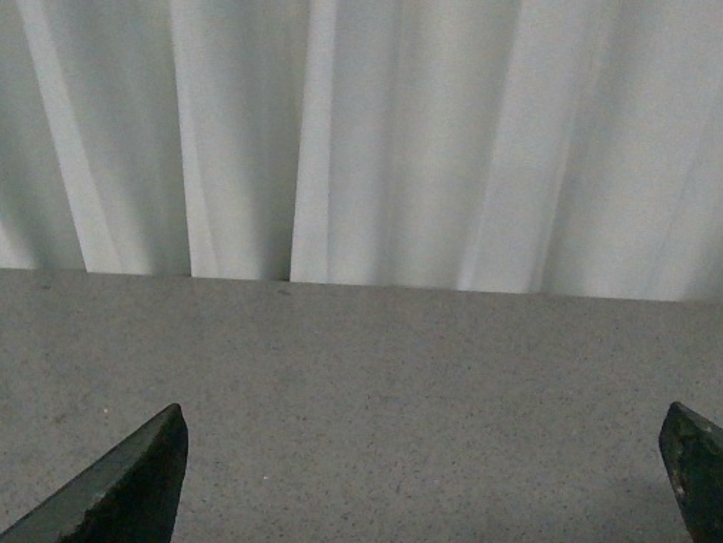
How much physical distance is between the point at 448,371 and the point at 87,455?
1.075 feet

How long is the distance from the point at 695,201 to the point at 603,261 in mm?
113

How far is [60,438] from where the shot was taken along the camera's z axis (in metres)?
0.47

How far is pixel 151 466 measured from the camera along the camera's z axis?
8.3cm

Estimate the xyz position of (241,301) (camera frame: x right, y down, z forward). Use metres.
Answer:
(-0.141, 0.036, 0.672)

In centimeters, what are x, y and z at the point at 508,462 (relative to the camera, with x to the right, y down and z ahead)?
(11.8, 15.4, 44.9)

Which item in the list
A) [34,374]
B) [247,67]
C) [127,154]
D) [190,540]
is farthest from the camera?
[127,154]

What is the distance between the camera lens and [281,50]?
0.61m

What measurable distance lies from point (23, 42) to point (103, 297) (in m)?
0.28

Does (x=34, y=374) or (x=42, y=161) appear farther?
(x=42, y=161)

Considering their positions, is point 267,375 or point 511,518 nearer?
point 511,518

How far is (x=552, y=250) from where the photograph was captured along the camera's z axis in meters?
0.69

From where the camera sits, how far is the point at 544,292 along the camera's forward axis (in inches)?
28.17

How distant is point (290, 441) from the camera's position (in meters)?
0.47

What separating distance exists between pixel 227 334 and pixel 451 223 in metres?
0.29

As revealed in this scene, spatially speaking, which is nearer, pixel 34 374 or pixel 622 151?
pixel 34 374

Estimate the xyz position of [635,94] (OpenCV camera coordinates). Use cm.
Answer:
(27.2, -17.5, 57.1)

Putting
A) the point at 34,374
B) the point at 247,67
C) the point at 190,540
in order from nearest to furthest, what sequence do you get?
the point at 190,540 → the point at 34,374 → the point at 247,67

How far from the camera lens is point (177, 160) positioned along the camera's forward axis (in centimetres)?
66.8

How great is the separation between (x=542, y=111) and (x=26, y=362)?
577mm

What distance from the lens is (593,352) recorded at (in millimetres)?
587

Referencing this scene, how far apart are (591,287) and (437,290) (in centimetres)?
18.7

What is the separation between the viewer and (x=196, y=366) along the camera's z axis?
557 millimetres
